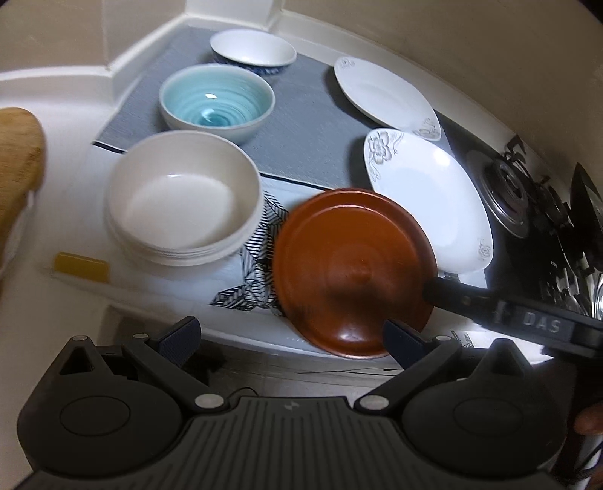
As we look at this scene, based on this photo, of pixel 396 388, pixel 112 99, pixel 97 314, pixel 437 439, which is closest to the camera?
pixel 437 439

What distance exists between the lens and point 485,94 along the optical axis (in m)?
0.500

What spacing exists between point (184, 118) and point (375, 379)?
0.321m

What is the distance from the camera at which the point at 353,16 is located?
0.414 metres

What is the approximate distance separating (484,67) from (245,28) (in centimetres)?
53.8

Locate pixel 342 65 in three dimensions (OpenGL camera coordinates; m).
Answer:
(0.074, 0.321, -0.398)

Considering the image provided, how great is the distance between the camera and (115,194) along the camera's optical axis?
176 millimetres

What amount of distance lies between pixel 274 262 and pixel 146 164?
137 mm

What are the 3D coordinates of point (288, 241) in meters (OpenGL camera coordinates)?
(-0.009, 0.009, -0.228)

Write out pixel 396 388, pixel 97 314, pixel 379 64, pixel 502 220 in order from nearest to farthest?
pixel 396 388
pixel 97 314
pixel 502 220
pixel 379 64

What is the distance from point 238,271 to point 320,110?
0.263m

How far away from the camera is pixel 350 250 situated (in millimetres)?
242

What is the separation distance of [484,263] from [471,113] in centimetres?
48.8

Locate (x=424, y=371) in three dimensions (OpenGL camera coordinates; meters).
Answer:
(0.038, -0.036, -0.072)

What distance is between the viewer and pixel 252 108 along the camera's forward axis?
285mm

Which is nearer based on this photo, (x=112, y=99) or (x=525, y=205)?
(x=112, y=99)

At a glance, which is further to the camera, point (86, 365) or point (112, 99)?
point (112, 99)

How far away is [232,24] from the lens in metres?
0.340

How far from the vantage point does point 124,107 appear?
253 millimetres

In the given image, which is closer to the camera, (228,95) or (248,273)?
(248,273)

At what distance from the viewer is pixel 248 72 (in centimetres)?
26.8

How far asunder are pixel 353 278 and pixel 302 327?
0.062 meters

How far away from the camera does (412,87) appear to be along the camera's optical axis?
44.4 cm
